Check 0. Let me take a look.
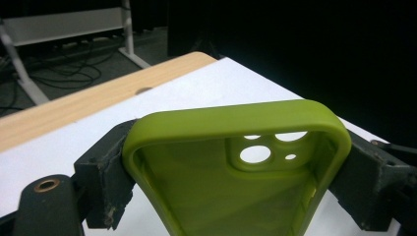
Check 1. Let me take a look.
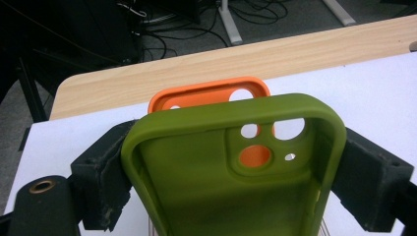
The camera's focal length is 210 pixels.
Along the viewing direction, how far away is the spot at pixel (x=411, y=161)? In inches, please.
8.1 inches
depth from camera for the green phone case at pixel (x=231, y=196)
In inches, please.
3.6 inches
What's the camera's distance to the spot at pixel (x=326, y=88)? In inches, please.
10.3 inches
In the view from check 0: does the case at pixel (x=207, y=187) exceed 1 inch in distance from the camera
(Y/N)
Y
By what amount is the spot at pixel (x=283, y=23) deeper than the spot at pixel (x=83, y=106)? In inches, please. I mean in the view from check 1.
43.5 inches
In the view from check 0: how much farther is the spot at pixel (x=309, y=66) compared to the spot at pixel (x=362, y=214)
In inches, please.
35.1 inches
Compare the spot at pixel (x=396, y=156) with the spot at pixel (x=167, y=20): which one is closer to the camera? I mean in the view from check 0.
the spot at pixel (x=396, y=156)
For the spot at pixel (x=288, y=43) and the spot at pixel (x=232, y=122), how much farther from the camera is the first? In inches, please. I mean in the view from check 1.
10.9 inches
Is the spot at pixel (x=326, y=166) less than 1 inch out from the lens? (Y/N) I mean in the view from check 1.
N
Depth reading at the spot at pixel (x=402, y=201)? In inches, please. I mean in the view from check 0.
2.4 inches
